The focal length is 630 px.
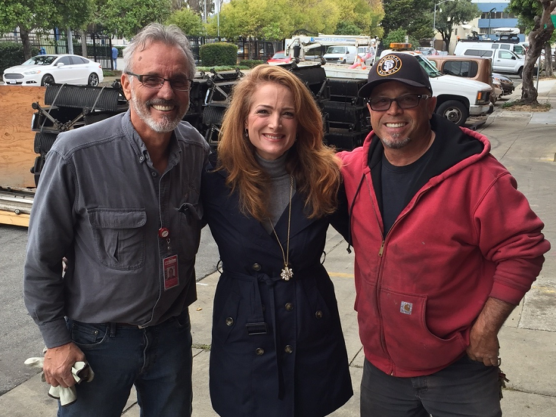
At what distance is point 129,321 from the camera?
2.48 metres

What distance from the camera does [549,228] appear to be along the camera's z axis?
7779 millimetres

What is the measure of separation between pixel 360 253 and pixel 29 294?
1310mm

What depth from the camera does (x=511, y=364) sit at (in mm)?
4431

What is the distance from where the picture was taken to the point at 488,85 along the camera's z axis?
55.0 ft

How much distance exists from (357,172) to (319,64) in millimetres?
9380

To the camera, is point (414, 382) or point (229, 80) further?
point (229, 80)

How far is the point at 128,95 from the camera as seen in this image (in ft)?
8.37

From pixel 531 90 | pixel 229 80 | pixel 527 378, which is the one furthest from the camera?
pixel 531 90

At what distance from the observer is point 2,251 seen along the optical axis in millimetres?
7193

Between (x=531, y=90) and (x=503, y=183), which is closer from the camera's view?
(x=503, y=183)

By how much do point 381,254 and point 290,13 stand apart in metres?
53.8

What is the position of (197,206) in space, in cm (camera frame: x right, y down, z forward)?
(-34, -1, 267)

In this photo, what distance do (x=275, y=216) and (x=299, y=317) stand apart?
429mm

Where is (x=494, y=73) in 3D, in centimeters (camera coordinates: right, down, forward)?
(942, -587, 2737)

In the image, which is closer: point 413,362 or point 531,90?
point 413,362

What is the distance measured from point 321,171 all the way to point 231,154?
0.38m

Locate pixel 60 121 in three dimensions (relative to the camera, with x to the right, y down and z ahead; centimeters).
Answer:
(-316, -126, 915)

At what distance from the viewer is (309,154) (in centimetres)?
268

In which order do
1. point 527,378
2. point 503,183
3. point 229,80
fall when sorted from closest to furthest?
point 503,183 → point 527,378 → point 229,80

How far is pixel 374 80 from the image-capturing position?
8.17ft

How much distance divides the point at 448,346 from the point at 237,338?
84 centimetres

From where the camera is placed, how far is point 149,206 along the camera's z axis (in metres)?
2.47
